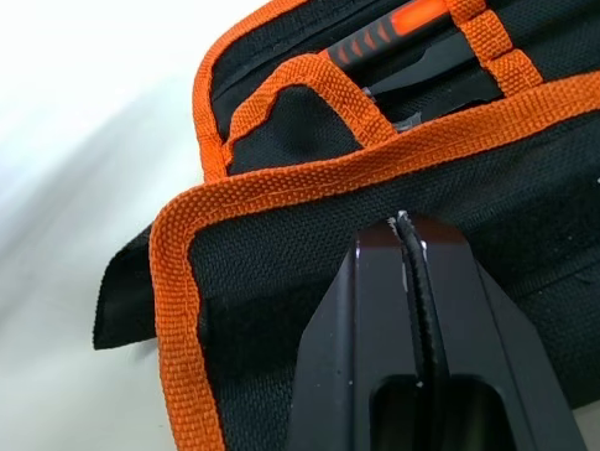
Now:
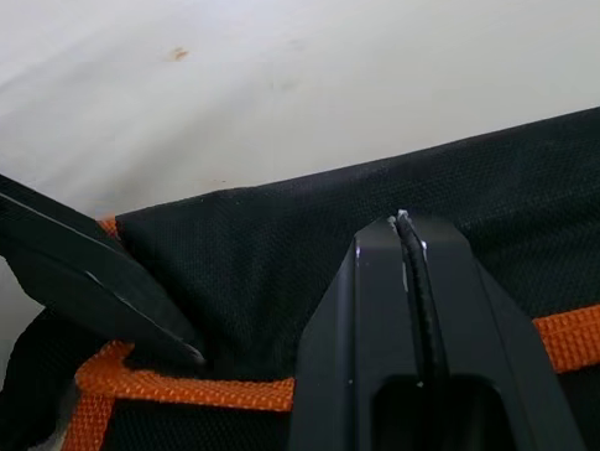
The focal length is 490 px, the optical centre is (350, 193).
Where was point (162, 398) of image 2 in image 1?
hidden
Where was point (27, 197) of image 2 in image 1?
moved
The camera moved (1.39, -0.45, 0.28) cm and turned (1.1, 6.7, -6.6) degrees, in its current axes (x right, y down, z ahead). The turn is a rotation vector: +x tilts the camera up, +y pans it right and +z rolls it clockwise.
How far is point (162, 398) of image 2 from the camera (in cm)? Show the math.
In image 1: hidden, so can't triangulate
Depth by eye ≈ 10.1 cm
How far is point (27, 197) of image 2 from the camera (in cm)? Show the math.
In image 1: it moved, so can't triangulate
Depth by eye ≈ 11.3 cm
